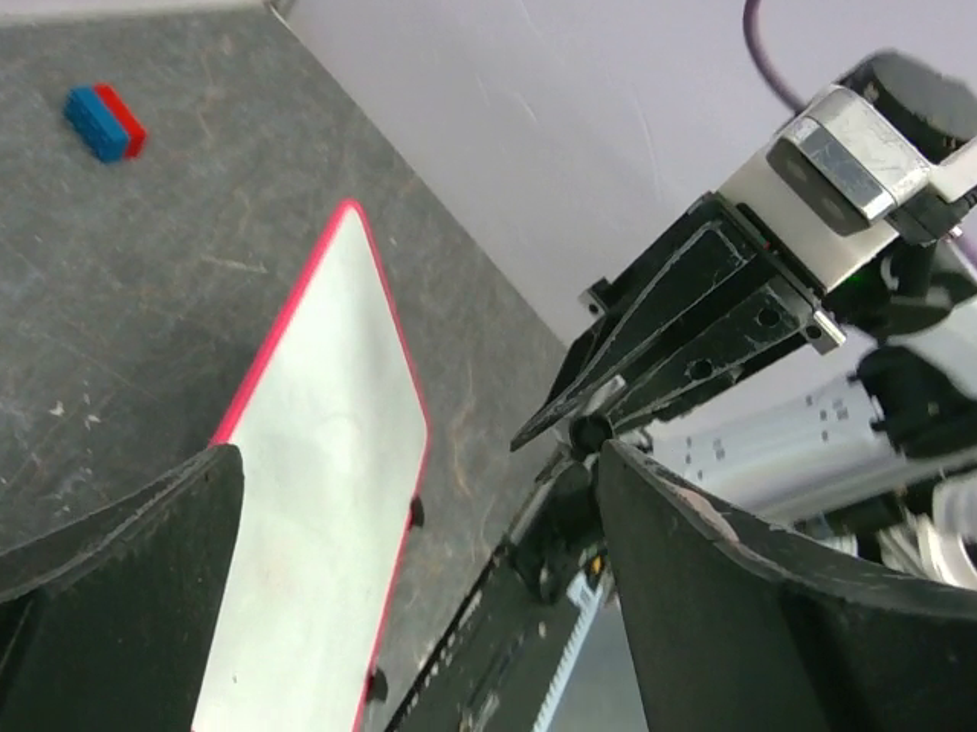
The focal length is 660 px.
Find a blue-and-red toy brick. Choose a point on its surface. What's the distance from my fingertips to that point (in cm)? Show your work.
Where the fingertips would meet: at (416, 450), depth ≈ 14.9 cm
Blue-and-red toy brick: at (103, 121), depth ≈ 59.7 cm
Ahead = object depth − fingertip depth = 59.7 − 14.9 = 44.8 cm
Right of the fingertips ≈ -29.2 cm
Down from the fingertips ≈ -24.4 cm
Total distance = √(ahead² + right² + down²) = √(44.8² + (-29.2)² + (-24.4)²) = 58.8 cm
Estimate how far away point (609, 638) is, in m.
0.714
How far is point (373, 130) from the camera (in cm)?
91.6
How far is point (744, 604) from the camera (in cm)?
7.5
